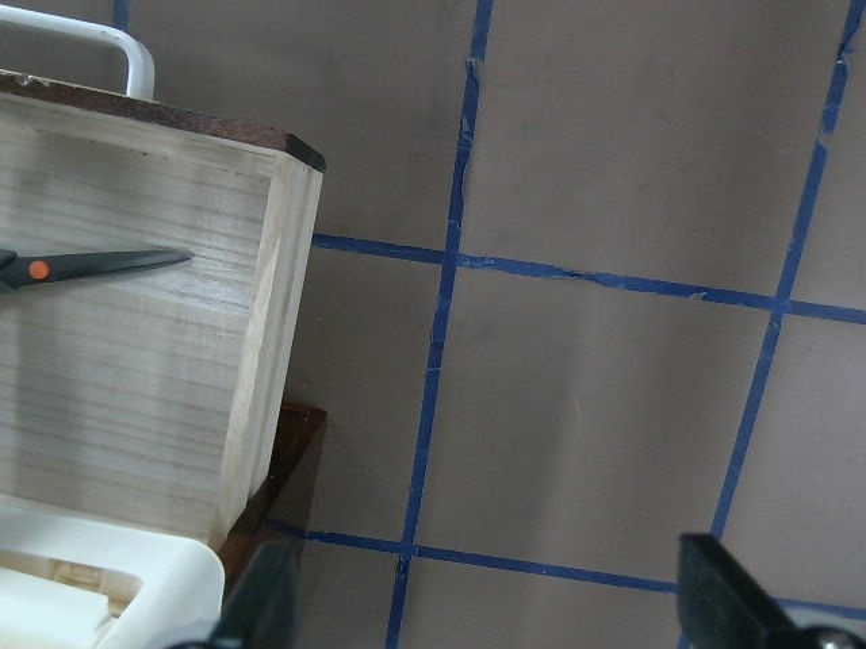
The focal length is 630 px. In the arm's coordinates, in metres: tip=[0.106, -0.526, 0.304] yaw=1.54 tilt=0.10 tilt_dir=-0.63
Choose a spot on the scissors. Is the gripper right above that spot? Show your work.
Scissors: pixel (19, 271)
Where the gripper would land: (477, 329)
Gap right in the picture ≈ -0.254 m
Gap up in the picture ≈ 0.058 m
Picture right, in the arm's axes = (cos(yaw), sin(yaw)) = (cos(1.54), sin(1.54)) = (0.031, 1.000)
Picture up, in the arm's axes = (-sin(yaw), cos(yaw)) = (-1.000, 0.031)
Move = gap right × picture right + gap up × picture up = -0.254 × (0.031, 1.000) + 0.058 × (-1.000, 0.031) = (-0.066, -0.252) m
Goal = tip + move = (0.106, -0.526) + (-0.066, -0.252) = (0.040, -0.778) m
Length of the move = √((-0.066)² + (-0.252)²) = 0.260 m
Lined up (within 0.02 m)? 0.260 ≥ 0.02, so no
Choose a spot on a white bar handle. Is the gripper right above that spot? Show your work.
White bar handle: pixel (140, 80)
Where the gripper would land: (477, 329)
Gap right in the picture ≈ -0.164 m
Gap up in the picture ≈ 0.152 m
Picture right, in the arm's axes = (cos(yaw), sin(yaw)) = (cos(1.54), sin(1.54)) = (0.031, 1.000)
Picture up, in the arm's axes = (-sin(yaw), cos(yaw)) = (-1.000, 0.031)
Move = gap right × picture right + gap up × picture up = -0.164 × (0.031, 1.000) + 0.152 × (-1.000, 0.031) = (-0.157, -0.159) m
Goal = tip + move = (0.106, -0.526) + (-0.157, -0.159) = (-0.051, -0.685) m
Length of the move = √((-0.157)² + (-0.159)²) = 0.223 m
Lined up (within 0.02 m)? 0.223 ≥ 0.02, so no
